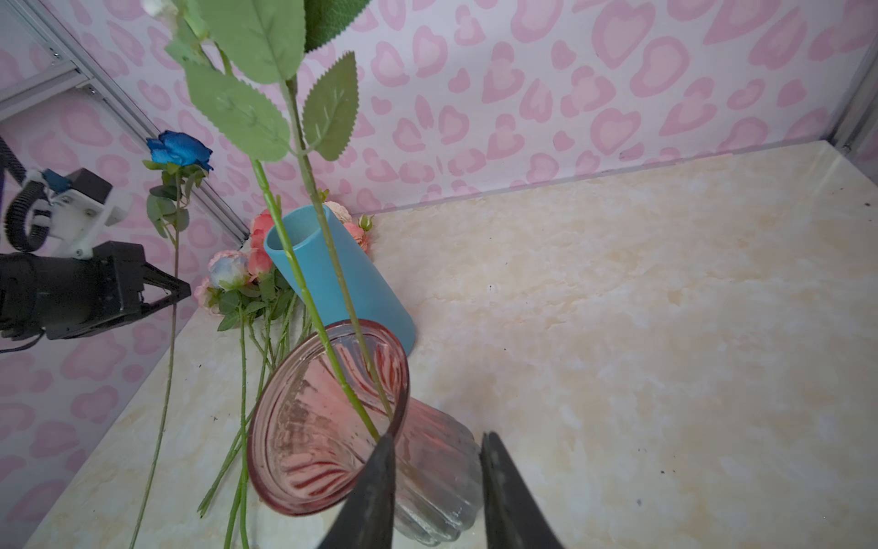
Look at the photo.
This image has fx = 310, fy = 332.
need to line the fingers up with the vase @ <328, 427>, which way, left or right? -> Left.
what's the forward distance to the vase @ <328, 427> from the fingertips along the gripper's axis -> 76 millimeters.
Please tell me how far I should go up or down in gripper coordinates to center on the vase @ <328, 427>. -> 85 millimeters down.
